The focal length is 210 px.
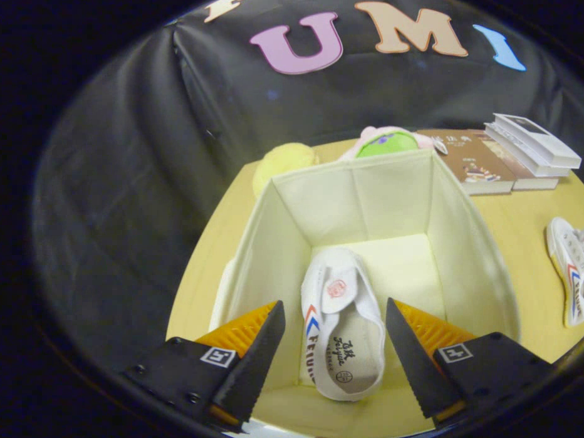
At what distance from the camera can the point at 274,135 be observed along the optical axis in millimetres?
741

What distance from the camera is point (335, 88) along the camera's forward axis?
1.770 feet

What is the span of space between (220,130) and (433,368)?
91.4 centimetres

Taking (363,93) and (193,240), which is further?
(193,240)

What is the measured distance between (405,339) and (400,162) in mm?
193

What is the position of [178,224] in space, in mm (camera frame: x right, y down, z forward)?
(-448, 19, 719)

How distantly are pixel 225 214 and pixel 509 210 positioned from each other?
0.683 m

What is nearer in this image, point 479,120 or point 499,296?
point 499,296

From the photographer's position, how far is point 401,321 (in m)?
0.097

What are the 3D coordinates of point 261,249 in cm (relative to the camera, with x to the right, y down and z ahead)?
(-3.1, 3.5, 20.3)

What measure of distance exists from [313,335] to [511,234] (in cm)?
37.3

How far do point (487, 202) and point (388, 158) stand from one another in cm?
27.7

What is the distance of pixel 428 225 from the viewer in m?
0.238

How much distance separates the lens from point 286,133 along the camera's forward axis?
0.725m

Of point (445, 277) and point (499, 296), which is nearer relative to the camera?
point (499, 296)

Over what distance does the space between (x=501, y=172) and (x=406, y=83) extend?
1.491 feet

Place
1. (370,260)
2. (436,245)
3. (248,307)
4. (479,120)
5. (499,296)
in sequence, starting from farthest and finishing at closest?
(479,120) → (370,260) → (436,245) → (248,307) → (499,296)

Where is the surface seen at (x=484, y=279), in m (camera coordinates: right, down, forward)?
(0.136, 0.050, 0.093)

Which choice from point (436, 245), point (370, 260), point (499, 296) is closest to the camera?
point (499, 296)

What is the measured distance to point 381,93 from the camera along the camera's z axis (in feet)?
1.668

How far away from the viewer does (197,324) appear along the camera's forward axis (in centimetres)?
33.7

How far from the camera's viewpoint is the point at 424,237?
248 millimetres

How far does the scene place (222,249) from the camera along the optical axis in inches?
18.26
